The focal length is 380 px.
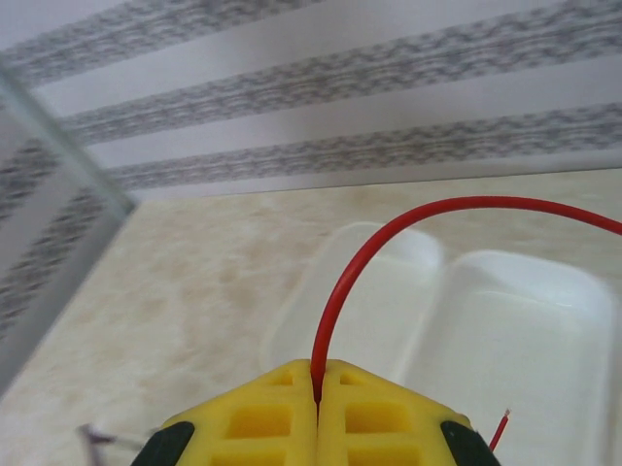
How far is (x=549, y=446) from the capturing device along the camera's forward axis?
354mm

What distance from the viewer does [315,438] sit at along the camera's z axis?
0.199 ft

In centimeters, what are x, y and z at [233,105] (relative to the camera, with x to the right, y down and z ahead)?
(-12.6, -21.5, 62.2)

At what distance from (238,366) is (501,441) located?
0.328 metres

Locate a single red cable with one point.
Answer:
[352,272]

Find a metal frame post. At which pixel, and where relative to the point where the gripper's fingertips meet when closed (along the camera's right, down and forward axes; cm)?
[58,146], offset (-51.8, -22.2, 68.2)

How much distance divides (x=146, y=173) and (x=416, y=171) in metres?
0.562

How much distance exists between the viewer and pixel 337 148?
0.632 meters

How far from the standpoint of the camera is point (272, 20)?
499mm

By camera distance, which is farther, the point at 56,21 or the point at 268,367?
the point at 56,21

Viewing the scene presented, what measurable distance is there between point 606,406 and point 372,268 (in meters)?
0.302

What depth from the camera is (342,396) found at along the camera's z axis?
7.2 cm

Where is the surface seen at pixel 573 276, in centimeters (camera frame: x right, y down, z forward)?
(27.2, 4.1, 39.2)

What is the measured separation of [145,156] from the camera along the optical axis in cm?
77.6

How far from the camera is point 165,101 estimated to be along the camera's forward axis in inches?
25.65

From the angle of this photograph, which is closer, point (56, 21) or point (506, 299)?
point (506, 299)

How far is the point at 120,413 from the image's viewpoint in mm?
543

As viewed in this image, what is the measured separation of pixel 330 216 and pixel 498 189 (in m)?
0.263

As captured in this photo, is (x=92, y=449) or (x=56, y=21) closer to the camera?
(x=92, y=449)
